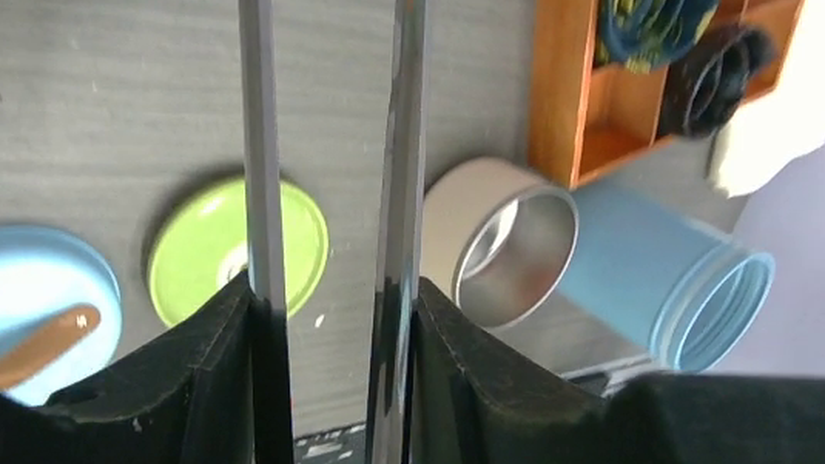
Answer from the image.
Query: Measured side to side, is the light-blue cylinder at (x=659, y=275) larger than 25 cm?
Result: no
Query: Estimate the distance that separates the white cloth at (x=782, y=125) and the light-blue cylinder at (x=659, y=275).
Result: 33.2 cm
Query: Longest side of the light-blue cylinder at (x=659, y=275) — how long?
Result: 14.7 cm
